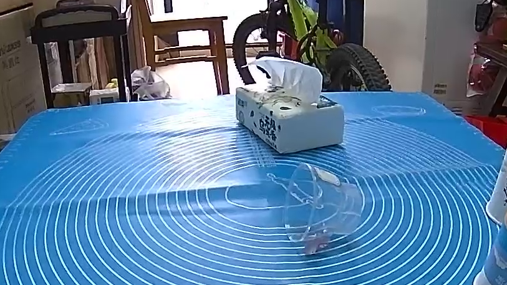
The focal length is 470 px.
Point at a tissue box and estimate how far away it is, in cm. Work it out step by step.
Location: (292, 125)
Endpoints: (286, 153), (290, 95)
Apparent size = √((290 - 286)² + (153 - 95)²) = 58 px
Actual size ≈ 7.0 cm
Depth = focal length × actual size / apparent size = 470 × 7.0 / 58 = 56.7 cm
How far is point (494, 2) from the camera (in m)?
1.157
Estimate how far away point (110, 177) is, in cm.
51.0
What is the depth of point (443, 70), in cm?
138.2
